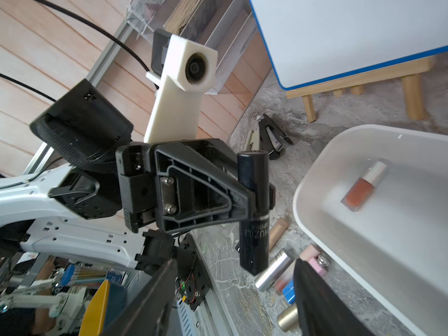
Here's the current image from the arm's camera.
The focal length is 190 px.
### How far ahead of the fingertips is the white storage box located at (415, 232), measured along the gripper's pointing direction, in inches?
I'd say 3.9 inches.

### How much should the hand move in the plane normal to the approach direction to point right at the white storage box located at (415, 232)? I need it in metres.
The gripper should go 0.205 metres to the right and 0.073 metres down.

